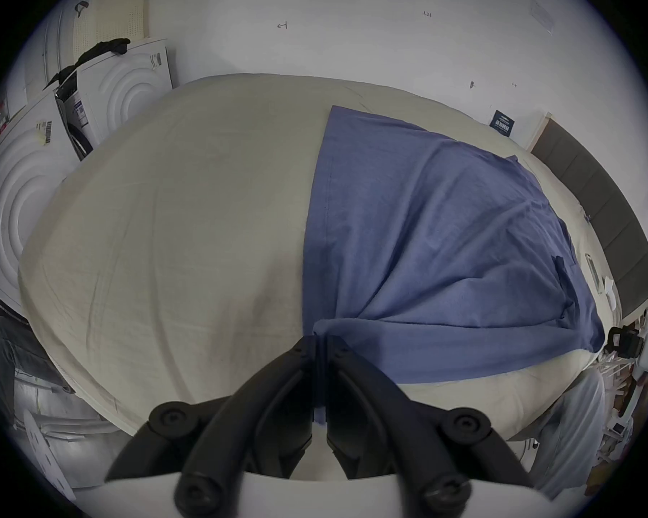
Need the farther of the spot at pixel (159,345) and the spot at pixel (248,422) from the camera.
spot at pixel (159,345)
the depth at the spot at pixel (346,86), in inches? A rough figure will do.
22
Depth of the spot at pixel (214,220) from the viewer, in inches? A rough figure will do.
7
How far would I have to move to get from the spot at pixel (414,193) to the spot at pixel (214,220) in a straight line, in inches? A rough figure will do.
9
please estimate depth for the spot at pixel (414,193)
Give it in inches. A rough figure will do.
9
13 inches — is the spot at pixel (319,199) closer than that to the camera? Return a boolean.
true
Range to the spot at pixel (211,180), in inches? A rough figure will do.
8
